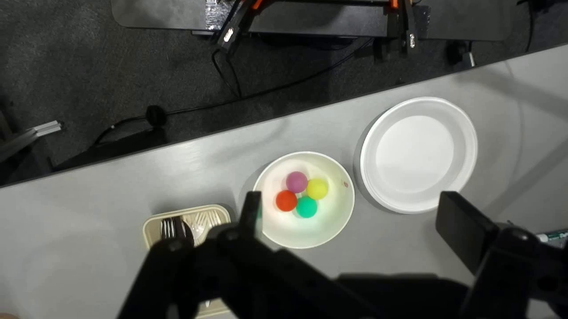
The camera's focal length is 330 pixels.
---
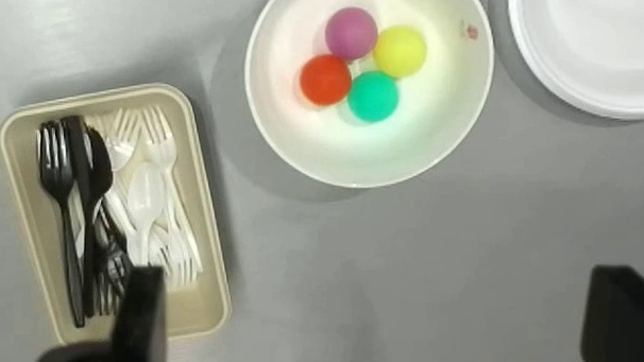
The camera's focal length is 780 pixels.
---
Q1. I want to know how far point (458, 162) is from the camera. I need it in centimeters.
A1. Around 68.2 cm

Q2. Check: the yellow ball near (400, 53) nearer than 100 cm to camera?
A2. Yes

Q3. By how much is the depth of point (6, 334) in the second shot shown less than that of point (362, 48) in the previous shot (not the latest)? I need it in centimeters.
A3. 65.0 cm

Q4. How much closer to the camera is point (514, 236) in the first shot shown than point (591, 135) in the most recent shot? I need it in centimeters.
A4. 57.3 cm

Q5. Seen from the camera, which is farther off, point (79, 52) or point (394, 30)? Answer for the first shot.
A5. Point (79, 52)

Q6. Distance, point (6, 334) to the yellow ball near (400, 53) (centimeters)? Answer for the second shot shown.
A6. Around 43.3 cm

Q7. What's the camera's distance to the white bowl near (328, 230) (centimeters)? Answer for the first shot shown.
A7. Around 60.2 cm

